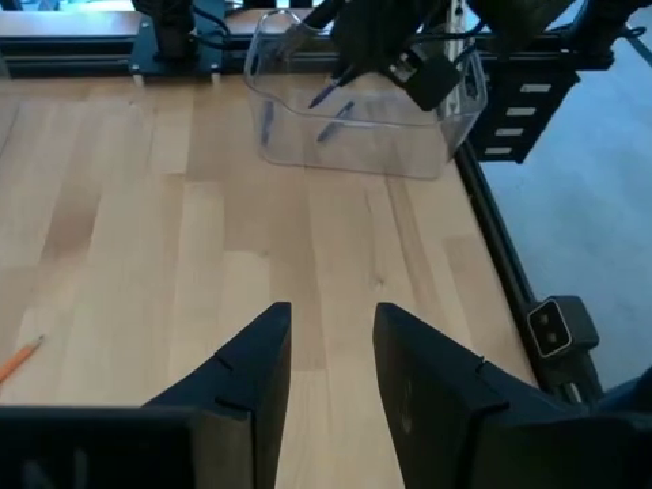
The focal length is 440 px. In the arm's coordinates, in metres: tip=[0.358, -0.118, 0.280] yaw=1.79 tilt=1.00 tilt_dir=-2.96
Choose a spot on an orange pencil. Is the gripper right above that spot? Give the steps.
Orange pencil: at (29, 348)
Going straight down, the gripper lands: below the image
Offset right in the image ~ -0.240 m
Offset up in the image ~ 0.119 m
Image right, in the arm's axes = (cos(yaw), sin(yaw)) = (cos(1.79), sin(1.79)) = (-0.217, 0.976)
Image up, in the arm's axes = (-sin(yaw), cos(yaw)) = (-0.976, -0.217)
Move = offset right * image right + offset up * image up = -0.240 * (-0.217, 0.976) + 0.119 * (-0.976, -0.217) = (-0.064, -0.260) m
Target = tip + move = (0.358, -0.118) + (-0.064, -0.260) = (0.294, -0.378) m
Length of the move = sqrt((-0.064)**2 + (-0.260)**2) = 0.268 m
Lined up (within 0.02 m)? 0.268 >= 0.02, so no
